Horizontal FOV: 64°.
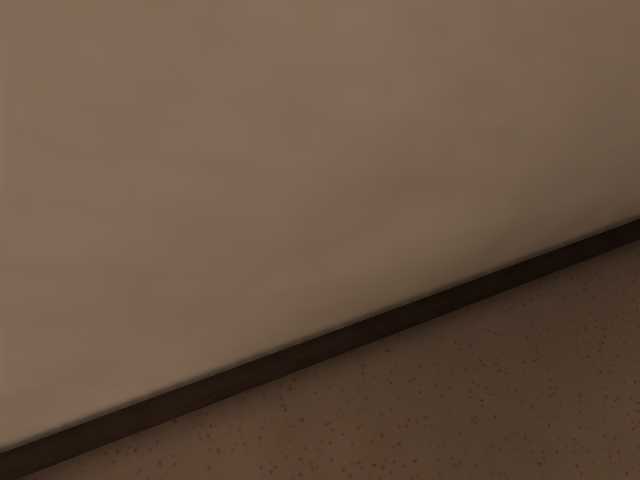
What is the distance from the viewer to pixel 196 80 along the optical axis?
274 millimetres

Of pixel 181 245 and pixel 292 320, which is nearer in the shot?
pixel 181 245

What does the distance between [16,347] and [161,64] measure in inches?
13.43

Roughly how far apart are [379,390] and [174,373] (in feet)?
1.260

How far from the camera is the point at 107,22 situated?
0.225 m

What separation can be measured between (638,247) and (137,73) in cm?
125.0

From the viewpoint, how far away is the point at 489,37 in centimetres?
34.4

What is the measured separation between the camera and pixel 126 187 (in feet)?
1.077

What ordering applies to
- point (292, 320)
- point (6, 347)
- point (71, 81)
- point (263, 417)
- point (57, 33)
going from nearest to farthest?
point (57, 33) < point (71, 81) < point (6, 347) < point (292, 320) < point (263, 417)

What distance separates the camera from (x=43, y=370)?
1.748 feet

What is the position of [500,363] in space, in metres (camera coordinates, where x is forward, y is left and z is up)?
(0.991, -0.353, -0.241)

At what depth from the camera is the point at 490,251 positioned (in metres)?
0.852

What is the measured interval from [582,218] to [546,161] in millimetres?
385

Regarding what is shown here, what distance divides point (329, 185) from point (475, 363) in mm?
686

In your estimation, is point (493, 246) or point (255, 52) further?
point (493, 246)

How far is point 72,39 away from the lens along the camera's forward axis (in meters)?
0.225

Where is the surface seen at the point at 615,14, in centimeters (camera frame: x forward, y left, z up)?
(38.1, -22.2, 16.9)

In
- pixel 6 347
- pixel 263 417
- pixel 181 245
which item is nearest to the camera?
pixel 181 245

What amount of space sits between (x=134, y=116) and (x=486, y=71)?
0.833 feet

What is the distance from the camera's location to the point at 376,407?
914 millimetres

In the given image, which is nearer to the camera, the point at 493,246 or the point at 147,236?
the point at 147,236

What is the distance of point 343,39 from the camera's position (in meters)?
0.291

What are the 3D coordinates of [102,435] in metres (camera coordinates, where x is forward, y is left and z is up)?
(0.754, 0.324, -0.291)
